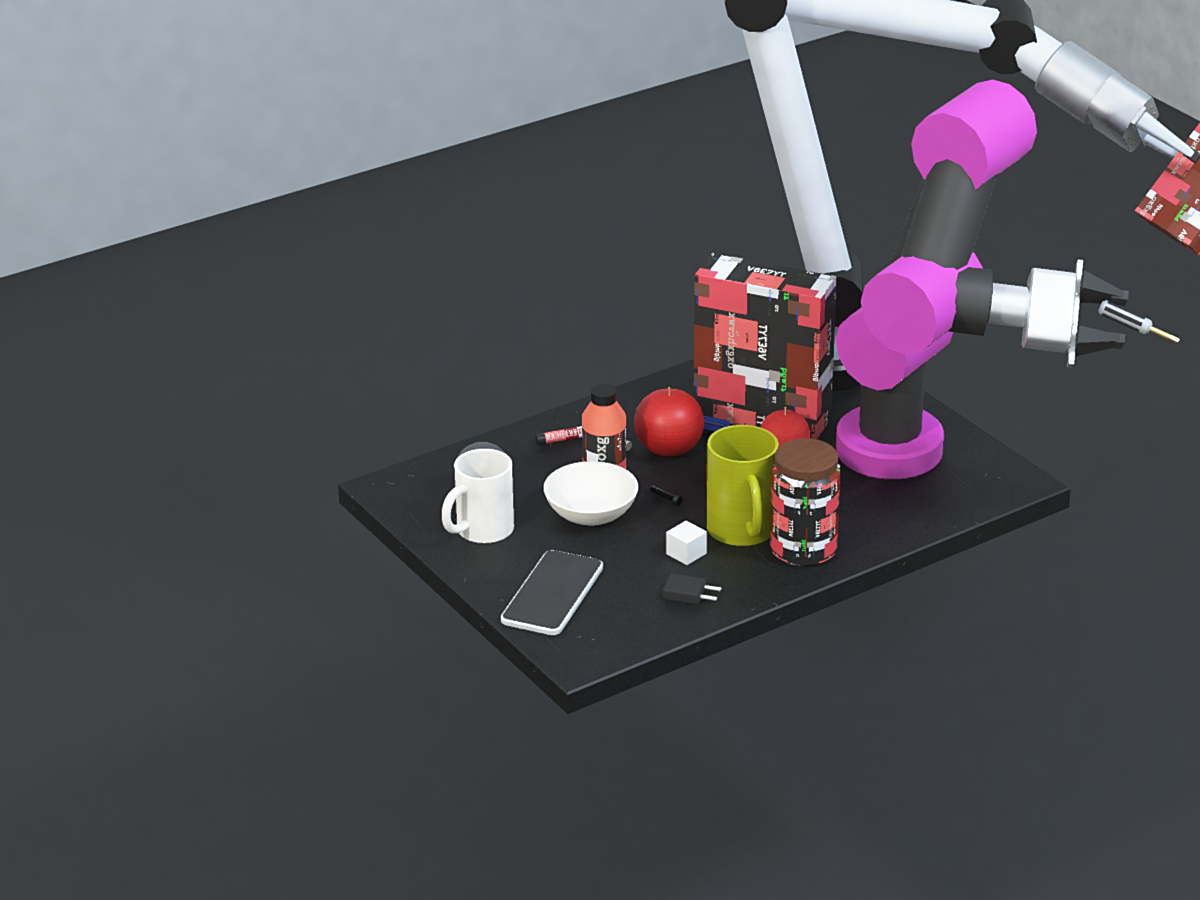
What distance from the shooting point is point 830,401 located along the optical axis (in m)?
3.516

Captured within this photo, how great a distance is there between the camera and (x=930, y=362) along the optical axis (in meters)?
5.027

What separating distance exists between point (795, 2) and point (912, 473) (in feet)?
1.873

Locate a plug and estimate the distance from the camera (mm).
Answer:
(686, 589), 3205 mm

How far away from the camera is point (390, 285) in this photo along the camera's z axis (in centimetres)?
528.3

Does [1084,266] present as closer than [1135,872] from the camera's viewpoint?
No

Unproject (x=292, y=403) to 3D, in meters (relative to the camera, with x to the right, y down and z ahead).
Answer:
(-0.527, -0.080, 4.933)

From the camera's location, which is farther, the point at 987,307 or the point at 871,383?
the point at 871,383

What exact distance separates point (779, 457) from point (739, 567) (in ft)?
0.459

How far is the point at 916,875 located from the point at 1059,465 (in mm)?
1073

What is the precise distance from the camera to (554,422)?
3.534 meters

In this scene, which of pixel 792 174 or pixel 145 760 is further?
pixel 145 760

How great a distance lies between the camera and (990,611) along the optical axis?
4.394 metres

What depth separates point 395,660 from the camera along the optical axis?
4.304 m

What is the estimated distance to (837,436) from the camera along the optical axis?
3448 mm

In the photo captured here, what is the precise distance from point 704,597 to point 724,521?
124 mm

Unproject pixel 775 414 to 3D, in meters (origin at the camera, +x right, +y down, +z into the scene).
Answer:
(0.210, -0.042, 3.440)

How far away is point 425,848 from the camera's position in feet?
12.919

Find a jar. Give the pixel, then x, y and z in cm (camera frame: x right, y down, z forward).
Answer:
(805, 502), at (23.0, 5.9, 321.2)
